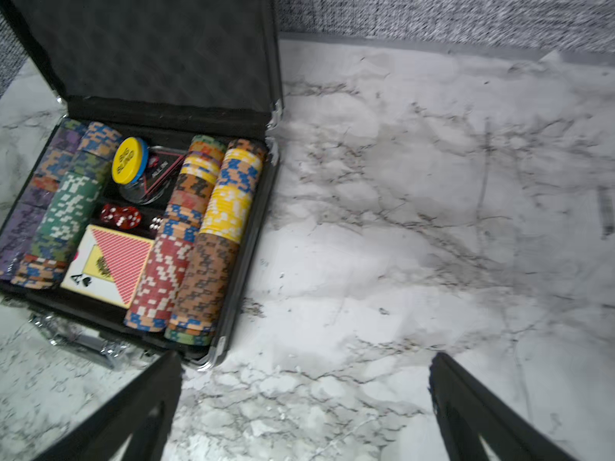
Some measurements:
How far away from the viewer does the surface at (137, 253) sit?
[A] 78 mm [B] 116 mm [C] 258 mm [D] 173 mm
C

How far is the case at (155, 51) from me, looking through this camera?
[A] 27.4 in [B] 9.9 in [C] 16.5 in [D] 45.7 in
B

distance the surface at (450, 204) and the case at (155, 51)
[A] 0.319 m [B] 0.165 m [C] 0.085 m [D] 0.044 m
A

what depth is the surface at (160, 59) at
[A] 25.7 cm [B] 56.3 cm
A

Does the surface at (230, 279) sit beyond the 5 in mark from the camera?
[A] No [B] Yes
B

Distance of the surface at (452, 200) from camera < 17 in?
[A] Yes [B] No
A

